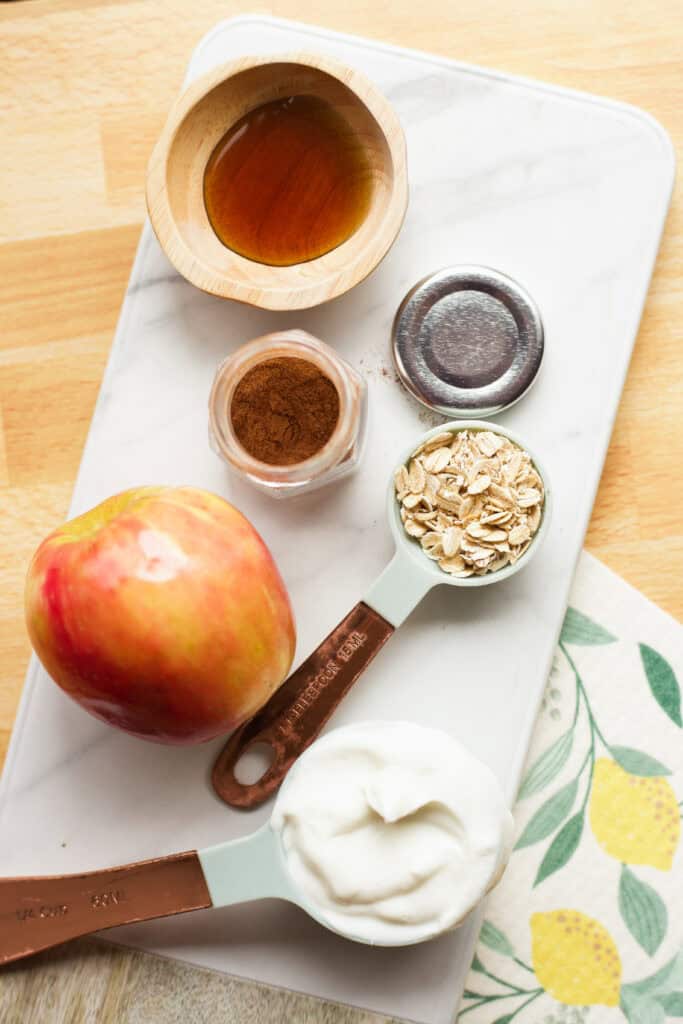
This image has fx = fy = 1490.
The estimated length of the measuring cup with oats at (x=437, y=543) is 12.3 cm.
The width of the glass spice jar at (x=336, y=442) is 4.3 cm.
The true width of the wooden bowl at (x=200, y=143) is 7.1 cm.
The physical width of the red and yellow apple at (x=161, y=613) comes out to 6.8 cm.
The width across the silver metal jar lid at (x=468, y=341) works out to 4.1 cm.
